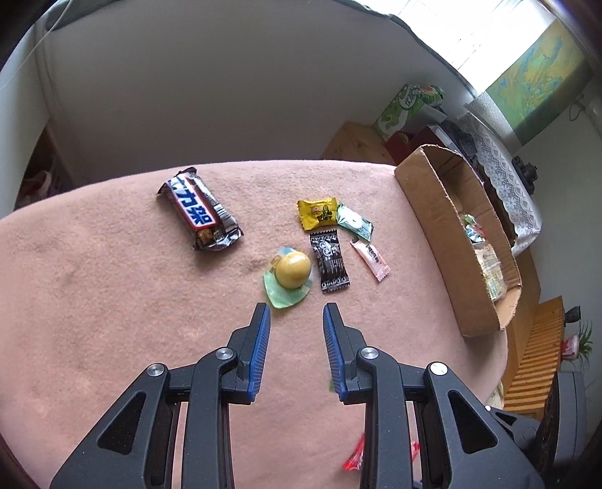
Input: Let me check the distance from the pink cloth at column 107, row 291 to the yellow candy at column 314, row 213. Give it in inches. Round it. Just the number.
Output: 7
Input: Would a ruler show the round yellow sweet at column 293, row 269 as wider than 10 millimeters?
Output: yes
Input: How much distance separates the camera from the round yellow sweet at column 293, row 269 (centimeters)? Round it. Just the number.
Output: 17
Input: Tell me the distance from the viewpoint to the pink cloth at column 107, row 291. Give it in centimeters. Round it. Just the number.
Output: 13
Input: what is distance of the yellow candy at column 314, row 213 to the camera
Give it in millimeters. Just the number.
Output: 208
